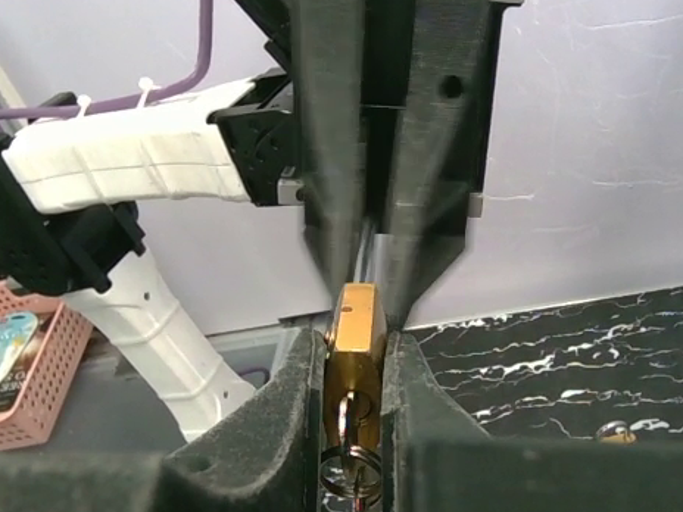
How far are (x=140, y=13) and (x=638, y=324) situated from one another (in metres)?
0.668

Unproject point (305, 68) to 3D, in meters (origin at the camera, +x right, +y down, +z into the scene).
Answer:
(-0.011, -0.059, 0.202)

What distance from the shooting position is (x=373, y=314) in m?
0.137

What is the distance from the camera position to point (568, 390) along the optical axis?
0.695 meters

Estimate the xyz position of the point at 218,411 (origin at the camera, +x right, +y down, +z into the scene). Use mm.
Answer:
(-108, 139, 579)

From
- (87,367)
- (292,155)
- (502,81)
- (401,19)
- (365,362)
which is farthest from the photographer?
(87,367)

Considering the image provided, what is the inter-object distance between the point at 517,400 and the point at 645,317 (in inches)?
7.78

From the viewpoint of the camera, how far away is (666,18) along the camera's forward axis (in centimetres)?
63.4

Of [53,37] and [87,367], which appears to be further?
[87,367]

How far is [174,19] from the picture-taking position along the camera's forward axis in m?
0.710

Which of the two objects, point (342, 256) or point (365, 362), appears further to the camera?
point (342, 256)

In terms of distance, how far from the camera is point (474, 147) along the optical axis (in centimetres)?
21.1

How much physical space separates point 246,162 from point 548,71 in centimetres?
45.6

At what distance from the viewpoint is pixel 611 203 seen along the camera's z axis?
76.8cm

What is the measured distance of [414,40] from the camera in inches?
7.85

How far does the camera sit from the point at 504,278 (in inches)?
33.57

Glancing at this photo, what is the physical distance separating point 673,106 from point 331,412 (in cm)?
70.7
